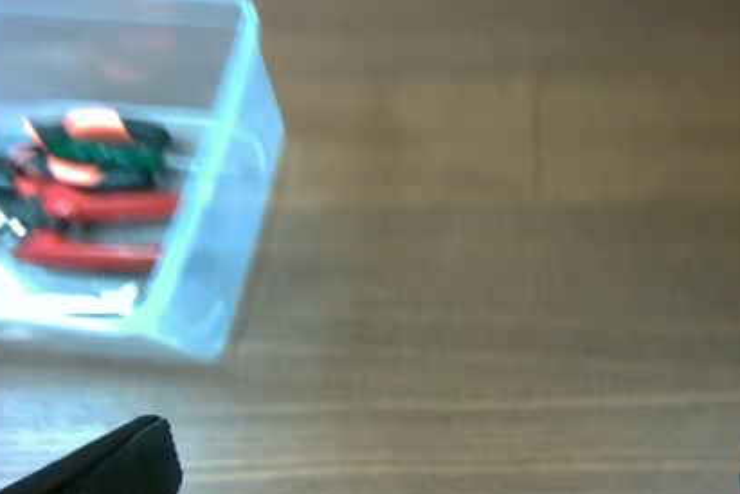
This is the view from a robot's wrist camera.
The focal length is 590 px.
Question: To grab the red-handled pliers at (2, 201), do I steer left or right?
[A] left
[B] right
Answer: A

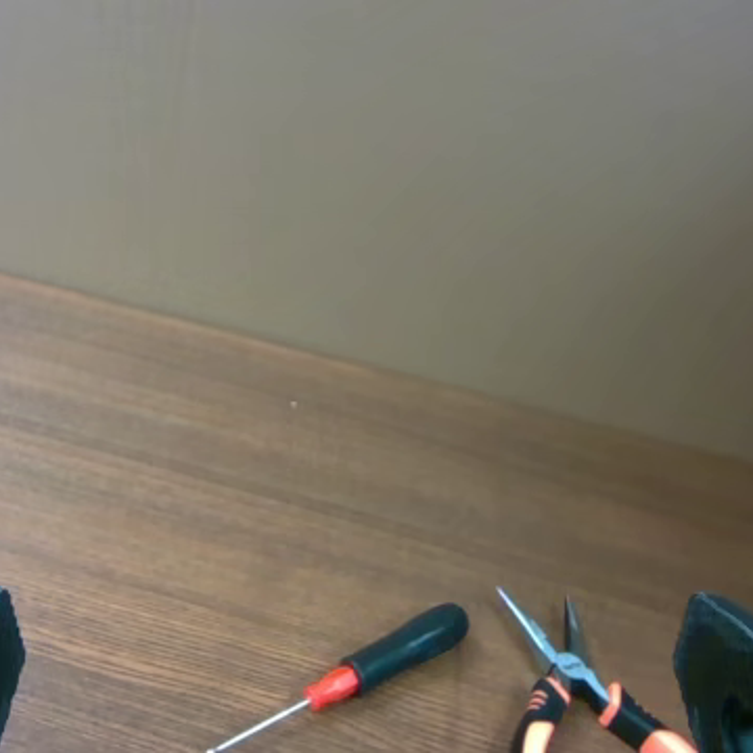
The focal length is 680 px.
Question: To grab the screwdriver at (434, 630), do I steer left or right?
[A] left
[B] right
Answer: B

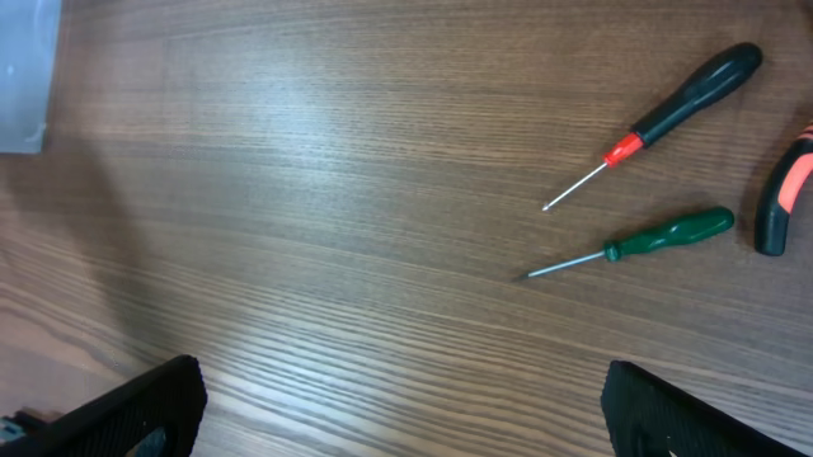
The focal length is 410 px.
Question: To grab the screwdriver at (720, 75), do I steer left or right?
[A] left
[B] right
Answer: B

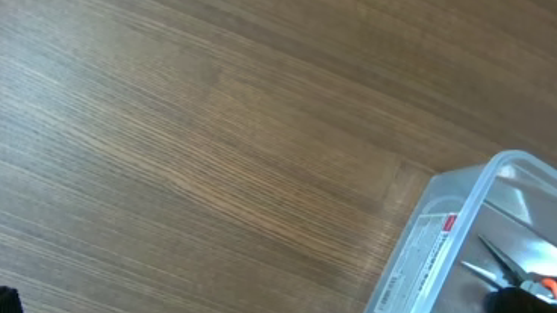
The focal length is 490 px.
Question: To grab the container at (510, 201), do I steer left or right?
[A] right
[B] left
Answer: A

